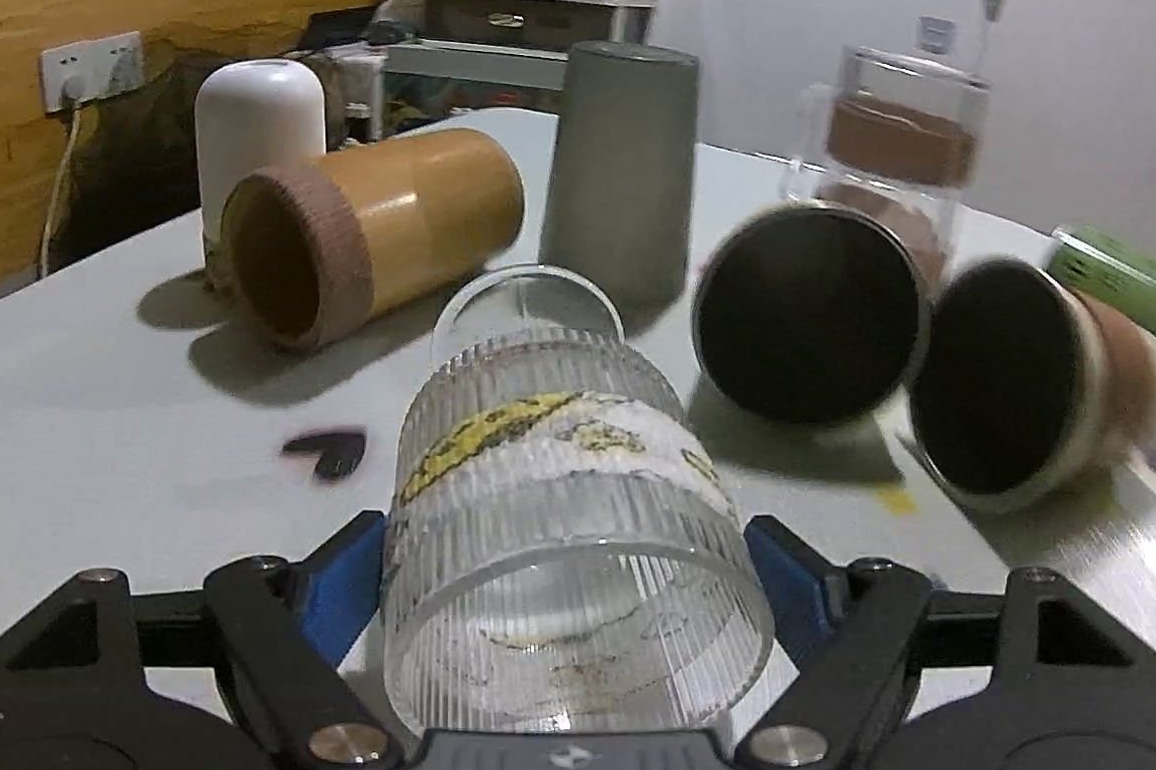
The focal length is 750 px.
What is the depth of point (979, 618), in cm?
8.4
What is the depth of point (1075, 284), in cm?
28.6
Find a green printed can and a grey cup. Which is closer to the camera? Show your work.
Green printed can: pixel (1088, 262), depth ≈ 28.6 cm
Grey cup: pixel (617, 222), depth ≈ 32.8 cm
Compare the depths: 28.6 < 32.8
Answer: green printed can
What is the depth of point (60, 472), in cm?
20.6
